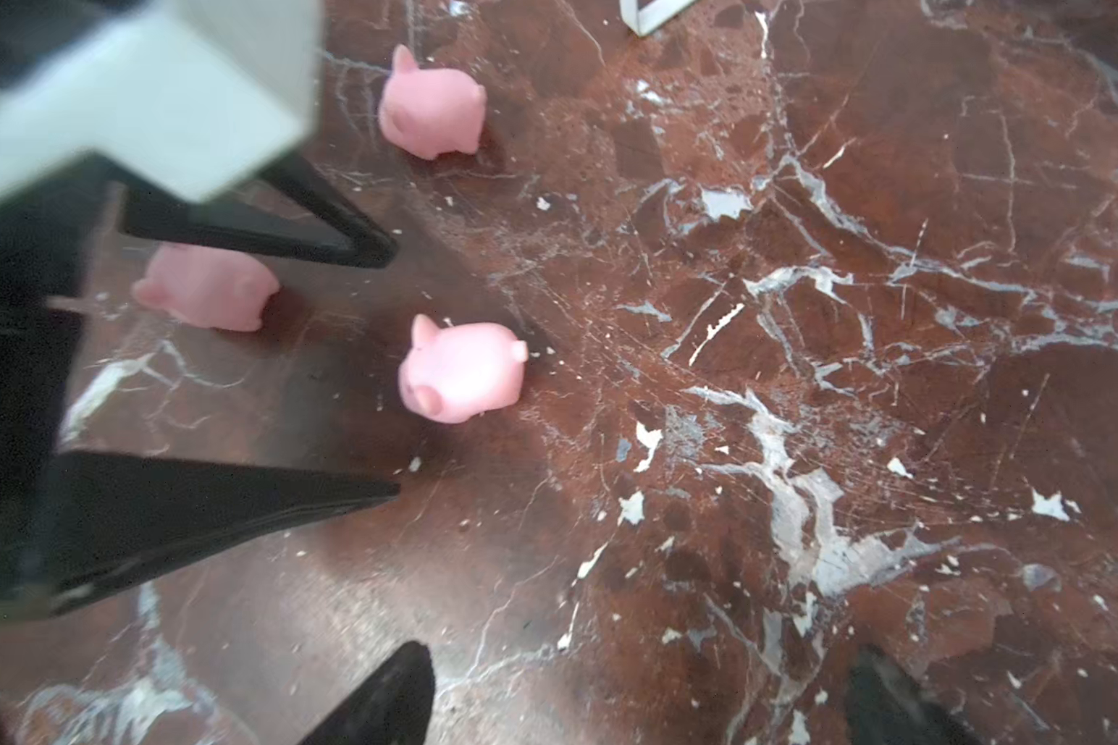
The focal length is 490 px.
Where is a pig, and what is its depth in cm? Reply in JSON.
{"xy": [464, 365], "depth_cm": 16.9}
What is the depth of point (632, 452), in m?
0.181
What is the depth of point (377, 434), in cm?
18.9
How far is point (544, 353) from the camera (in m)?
0.195
